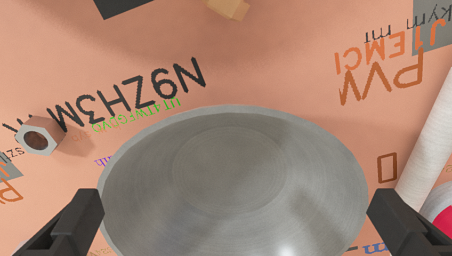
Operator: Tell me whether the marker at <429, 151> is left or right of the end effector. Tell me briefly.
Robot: The marker at <429, 151>? right.
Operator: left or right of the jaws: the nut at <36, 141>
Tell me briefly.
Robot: Looks like left.
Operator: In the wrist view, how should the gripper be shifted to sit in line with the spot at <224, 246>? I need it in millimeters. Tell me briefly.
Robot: 5 mm to the left and 86 mm down should do it.
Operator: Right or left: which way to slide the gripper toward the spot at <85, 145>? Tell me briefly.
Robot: From what I can see, left.
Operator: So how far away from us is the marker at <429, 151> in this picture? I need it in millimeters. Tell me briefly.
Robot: The depth is 148 mm.
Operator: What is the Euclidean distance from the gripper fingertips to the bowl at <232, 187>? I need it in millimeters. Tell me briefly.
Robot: About 71 mm from the bowl at <232, 187>.
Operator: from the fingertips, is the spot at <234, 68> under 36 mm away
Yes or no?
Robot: No
